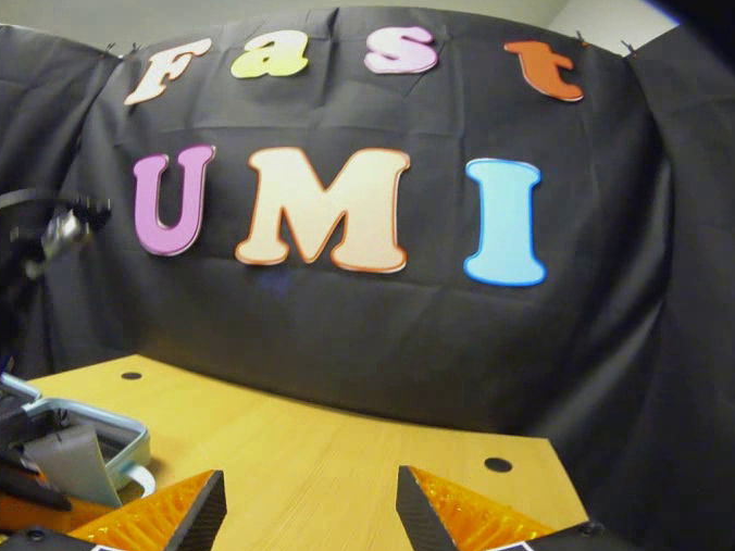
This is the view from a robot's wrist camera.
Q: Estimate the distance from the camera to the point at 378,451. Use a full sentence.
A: From the viewpoint of this photo, the point at 378,451 is 56 centimeters away.
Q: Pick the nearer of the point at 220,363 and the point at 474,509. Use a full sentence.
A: Comparing how far the point at 220,363 and the point at 474,509 are from the camera, the nearer is the point at 474,509.
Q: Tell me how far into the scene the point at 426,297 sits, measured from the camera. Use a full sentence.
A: The estimated depth of the point at 426,297 from the camera is 73 centimeters.
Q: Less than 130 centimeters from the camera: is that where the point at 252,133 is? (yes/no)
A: Yes
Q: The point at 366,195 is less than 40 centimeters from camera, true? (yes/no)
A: No
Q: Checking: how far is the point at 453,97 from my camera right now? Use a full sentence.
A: The image puts the point at 453,97 at a depth of 76 centimeters.
